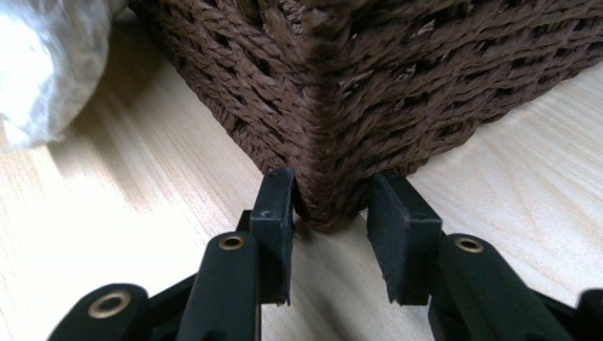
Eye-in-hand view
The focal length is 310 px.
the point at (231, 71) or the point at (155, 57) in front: the point at (231, 71)
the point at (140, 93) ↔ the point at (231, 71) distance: 8.4 cm
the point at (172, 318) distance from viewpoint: 6.3 cm
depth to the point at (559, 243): 10.6 cm
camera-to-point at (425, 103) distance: 8.0 cm
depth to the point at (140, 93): 14.8 cm
